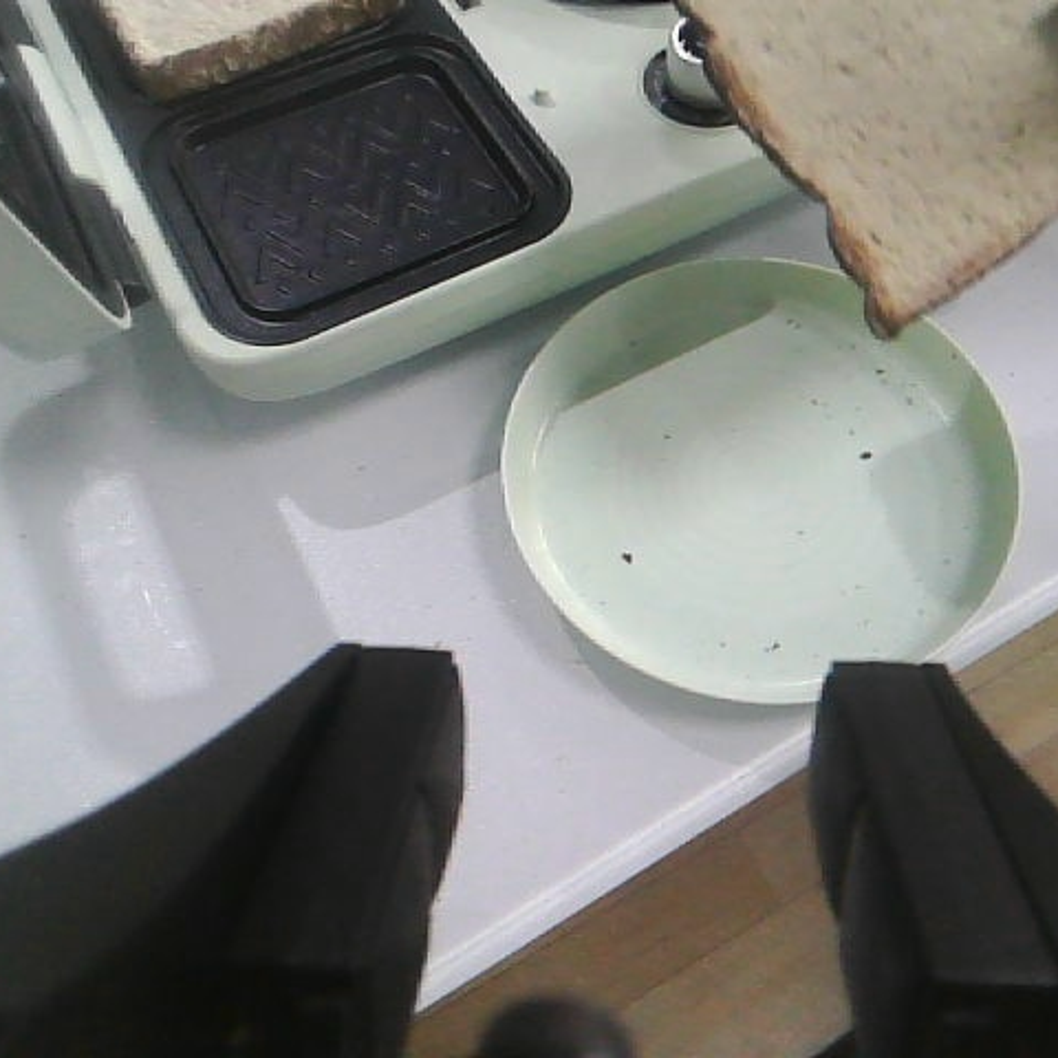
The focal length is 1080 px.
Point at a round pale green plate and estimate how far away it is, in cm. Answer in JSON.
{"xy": [763, 494], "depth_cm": 39.8}
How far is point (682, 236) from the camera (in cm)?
42.9
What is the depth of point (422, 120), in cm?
41.9
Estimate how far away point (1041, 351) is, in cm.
44.0
